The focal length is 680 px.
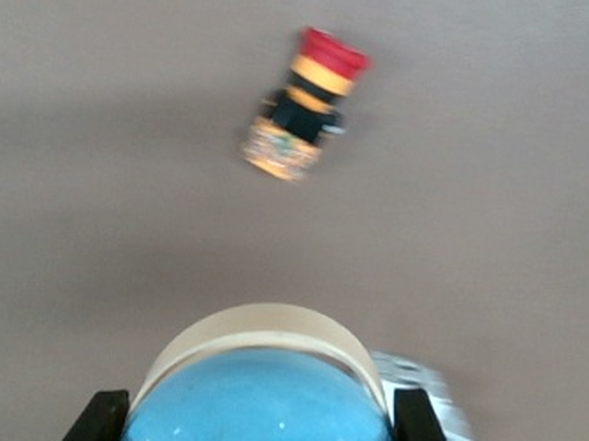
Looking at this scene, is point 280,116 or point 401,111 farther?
point 401,111

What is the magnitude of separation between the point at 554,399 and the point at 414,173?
164 millimetres

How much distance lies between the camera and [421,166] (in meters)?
0.380

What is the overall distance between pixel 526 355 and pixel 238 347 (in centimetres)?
31.4

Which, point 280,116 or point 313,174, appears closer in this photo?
point 280,116

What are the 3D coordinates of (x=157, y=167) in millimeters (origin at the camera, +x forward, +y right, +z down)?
(387, -78, -30)

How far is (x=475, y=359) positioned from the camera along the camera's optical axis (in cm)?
40.9

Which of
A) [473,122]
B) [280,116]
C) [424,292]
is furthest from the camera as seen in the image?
[424,292]

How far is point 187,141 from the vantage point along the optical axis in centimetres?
38.2

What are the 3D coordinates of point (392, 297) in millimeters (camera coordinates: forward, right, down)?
(401, 58, 45)

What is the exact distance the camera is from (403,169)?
381 mm

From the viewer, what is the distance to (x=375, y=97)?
1.217 ft

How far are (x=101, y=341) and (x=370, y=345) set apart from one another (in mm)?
161

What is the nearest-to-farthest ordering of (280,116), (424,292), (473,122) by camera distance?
(280,116) < (473,122) < (424,292)

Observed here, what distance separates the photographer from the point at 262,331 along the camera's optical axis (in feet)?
0.452

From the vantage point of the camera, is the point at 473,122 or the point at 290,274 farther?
the point at 290,274

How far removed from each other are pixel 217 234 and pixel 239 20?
122mm

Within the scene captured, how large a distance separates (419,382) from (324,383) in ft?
0.918

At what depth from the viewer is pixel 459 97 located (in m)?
0.369

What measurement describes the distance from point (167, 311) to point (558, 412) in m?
0.242

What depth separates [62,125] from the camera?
38.3 centimetres

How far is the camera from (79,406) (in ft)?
1.409

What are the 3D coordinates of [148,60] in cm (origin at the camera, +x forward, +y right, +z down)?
(37.1, -8.0, -8.8)
